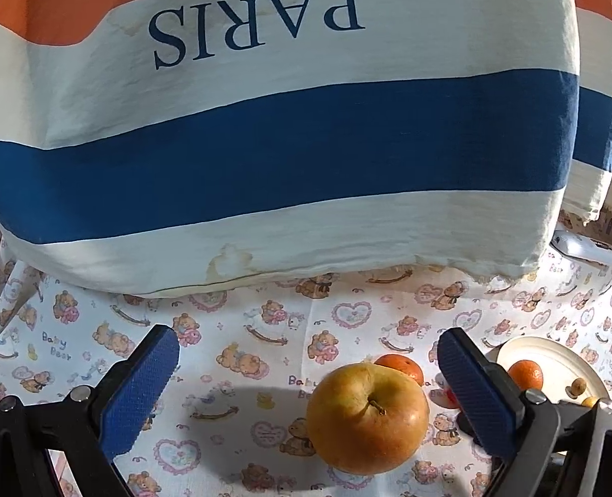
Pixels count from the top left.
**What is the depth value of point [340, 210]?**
Approximately 0.17 m

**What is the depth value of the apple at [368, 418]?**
Approximately 0.16 m

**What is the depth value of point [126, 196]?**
Approximately 0.16 m

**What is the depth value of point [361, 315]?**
Approximately 0.27 m

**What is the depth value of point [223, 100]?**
Approximately 0.15 m

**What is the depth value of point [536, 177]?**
Approximately 0.12 m

